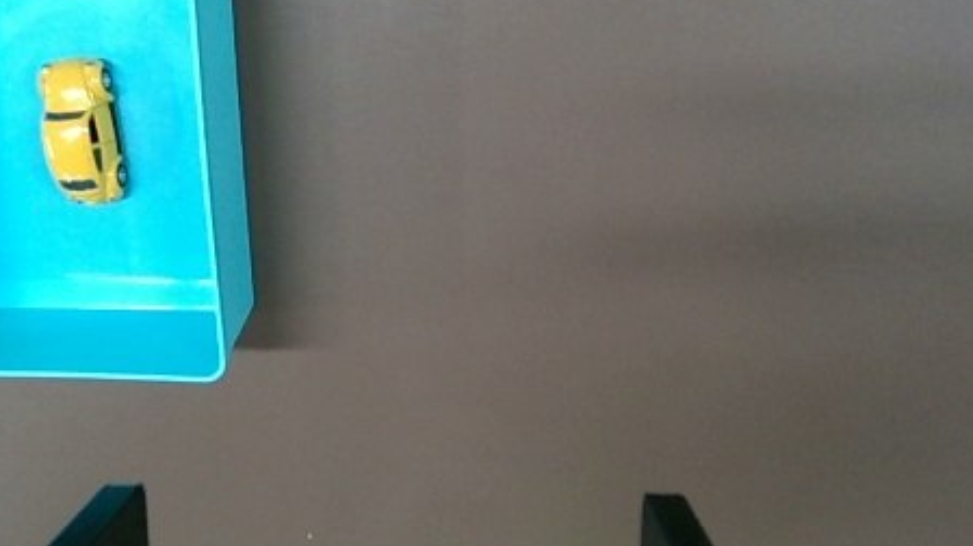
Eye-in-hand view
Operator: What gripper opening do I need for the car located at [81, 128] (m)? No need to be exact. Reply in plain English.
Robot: The true width of the car located at [81, 128] is 0.05 metres.
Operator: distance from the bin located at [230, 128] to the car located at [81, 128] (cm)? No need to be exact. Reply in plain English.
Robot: The car located at [81, 128] lies at a distance from the bin located at [230, 128] of about 11 centimetres.
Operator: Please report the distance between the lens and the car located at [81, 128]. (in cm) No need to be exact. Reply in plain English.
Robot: Seen from the camera, the car located at [81, 128] lies at a depth of 58 centimetres.
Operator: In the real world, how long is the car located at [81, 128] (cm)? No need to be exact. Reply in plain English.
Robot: The physical length of the car located at [81, 128] comes to roughly 10 centimetres.
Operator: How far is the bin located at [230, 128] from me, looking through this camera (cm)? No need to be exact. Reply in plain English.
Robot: In camera coordinates, the bin located at [230, 128] has a depth of 58 centimetres.
